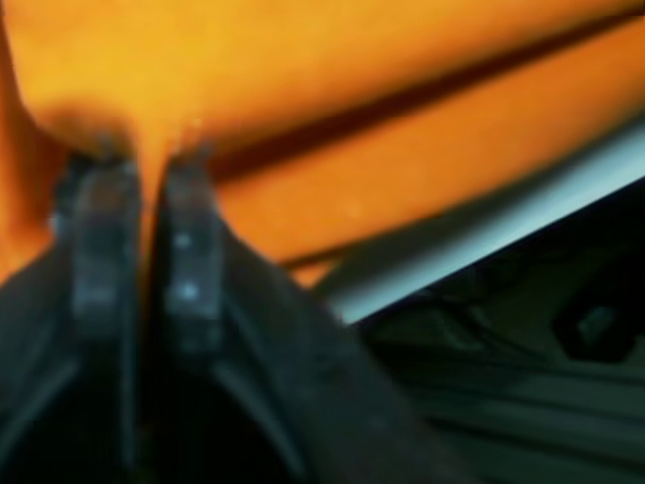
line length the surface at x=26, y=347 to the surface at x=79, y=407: 0.9 cm
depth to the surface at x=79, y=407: 8.4 cm
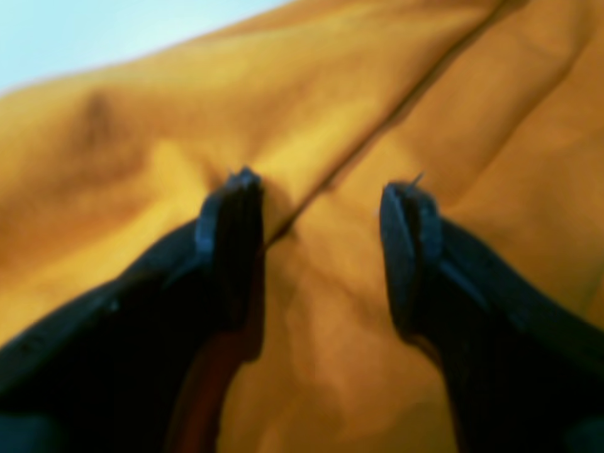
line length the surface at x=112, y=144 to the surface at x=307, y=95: 6.9 cm
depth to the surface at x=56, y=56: 14.1 cm
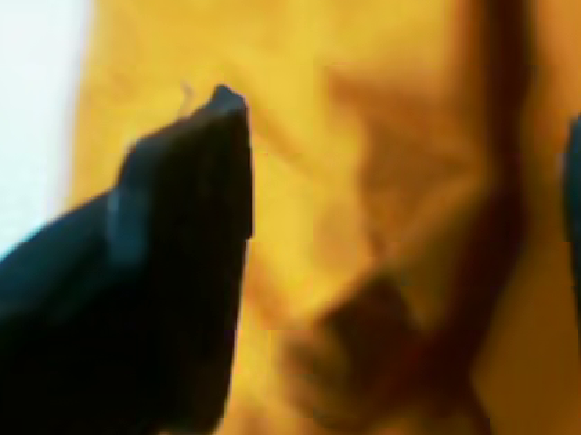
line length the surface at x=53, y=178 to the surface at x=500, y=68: 12.7 cm
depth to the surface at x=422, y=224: 13.2 cm
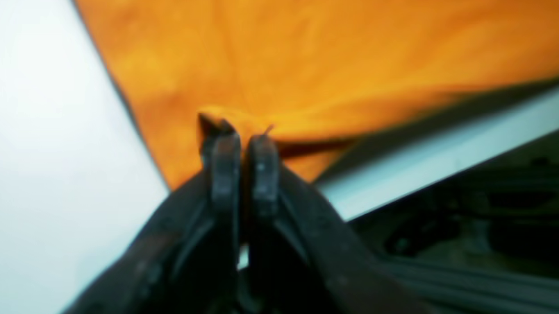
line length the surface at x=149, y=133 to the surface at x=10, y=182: 5.9 cm
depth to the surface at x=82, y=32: 16.1 cm
